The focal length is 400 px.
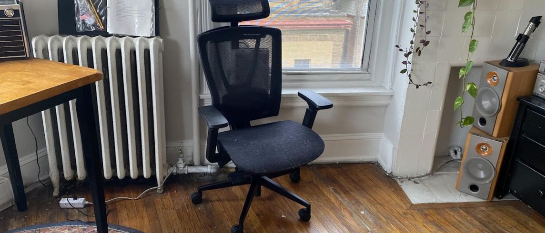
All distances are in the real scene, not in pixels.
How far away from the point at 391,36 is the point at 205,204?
146 centimetres

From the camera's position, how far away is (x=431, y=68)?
87.4 inches

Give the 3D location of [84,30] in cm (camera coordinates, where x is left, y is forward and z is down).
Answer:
(96, 201, -44)

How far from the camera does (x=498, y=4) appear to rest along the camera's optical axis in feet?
6.88

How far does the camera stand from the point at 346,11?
239 cm

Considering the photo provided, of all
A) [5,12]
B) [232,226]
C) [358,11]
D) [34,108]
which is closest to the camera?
[34,108]

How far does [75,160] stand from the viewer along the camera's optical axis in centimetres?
211

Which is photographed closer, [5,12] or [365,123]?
[5,12]

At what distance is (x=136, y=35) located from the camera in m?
2.04

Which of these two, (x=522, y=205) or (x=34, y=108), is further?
(x=522, y=205)

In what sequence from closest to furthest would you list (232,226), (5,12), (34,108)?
(34,108) → (5,12) → (232,226)

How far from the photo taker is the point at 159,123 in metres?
2.10

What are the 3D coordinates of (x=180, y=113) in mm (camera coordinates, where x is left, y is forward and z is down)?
(545, 2359, -18)

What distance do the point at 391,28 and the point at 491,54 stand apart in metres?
0.56

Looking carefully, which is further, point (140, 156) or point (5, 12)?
point (140, 156)

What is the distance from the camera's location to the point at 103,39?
1938mm

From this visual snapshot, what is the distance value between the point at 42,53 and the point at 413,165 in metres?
2.14

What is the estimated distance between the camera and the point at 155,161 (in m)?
2.22

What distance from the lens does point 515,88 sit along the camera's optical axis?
2.01 metres

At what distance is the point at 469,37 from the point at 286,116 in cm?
111

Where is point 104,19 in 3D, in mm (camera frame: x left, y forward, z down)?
(854, 2010, -493)

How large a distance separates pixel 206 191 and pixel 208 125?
0.71m

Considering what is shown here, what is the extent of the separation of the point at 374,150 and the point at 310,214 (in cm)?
79
